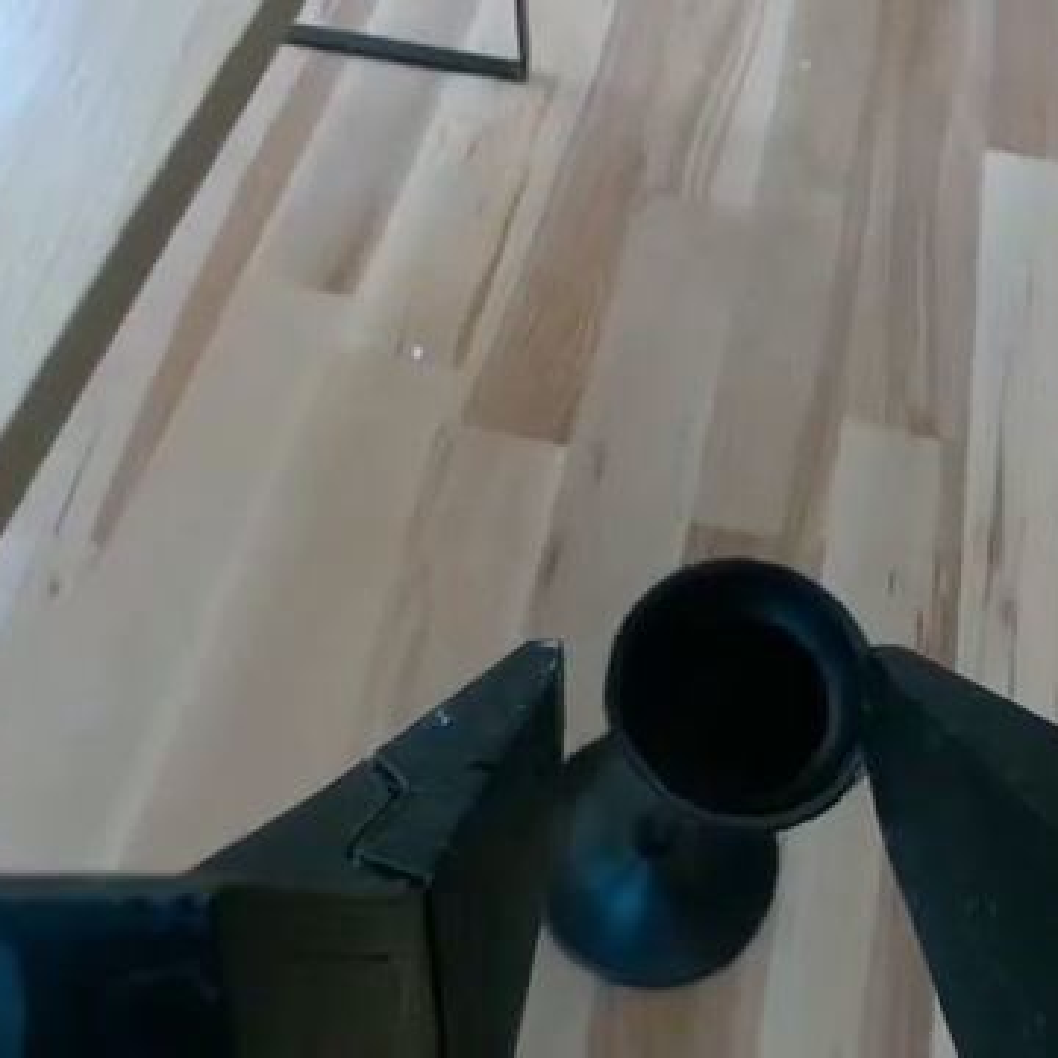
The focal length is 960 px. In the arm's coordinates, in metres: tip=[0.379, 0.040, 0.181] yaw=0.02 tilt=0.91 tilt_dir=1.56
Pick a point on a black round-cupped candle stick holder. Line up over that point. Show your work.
Black round-cupped candle stick holder: pixel (724, 759)
Spot straight below the gripper: (707, 736)
Offset right in the image ≈ 0.002 m
Offset up in the image ≈ -0.003 m
Image right, in the arm's axes = (cos(yaw), sin(yaw)) = (cos(0.02), sin(0.02)) = (1.000, 0.020)
Image up, in the arm's axes = (-sin(yaw), cos(yaw)) = (-0.020, 1.000)
Move = offset right × image right + offset up × image up = 0.002 × (1.000, 0.020) + (-0.003) × (-0.020, 1.000) = (0.002, -0.003) m
Target = tip + move = (0.379, 0.040) + (0.002, -0.003) = (0.381, 0.037) m
Length of the move = √(0.002² + (-0.003)²) = 0.004 m
Lined up to begin with (within 0.02 m)? 0.004 < 0.02, so yes
